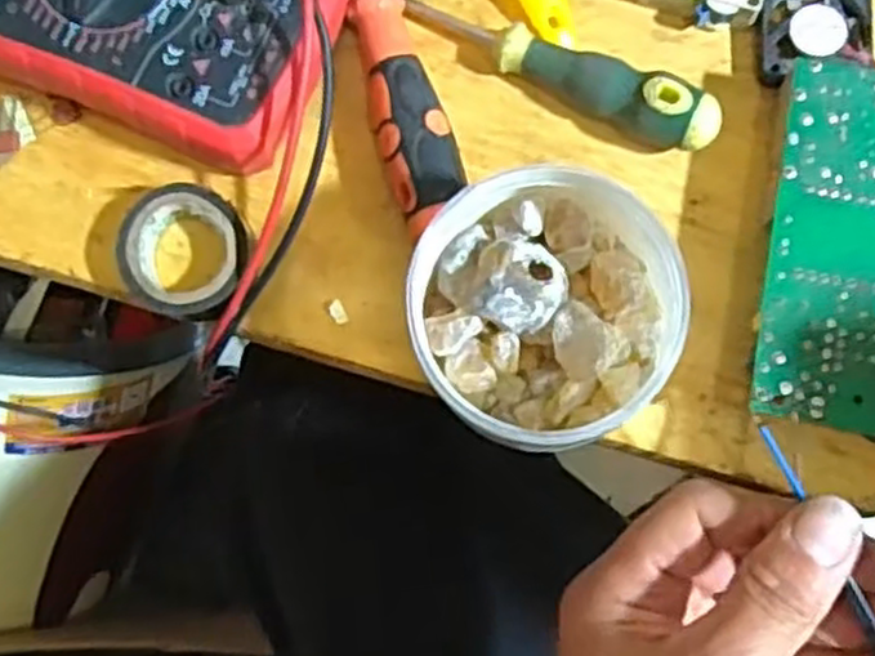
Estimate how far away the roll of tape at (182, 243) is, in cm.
34.1
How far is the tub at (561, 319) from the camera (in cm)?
30.6
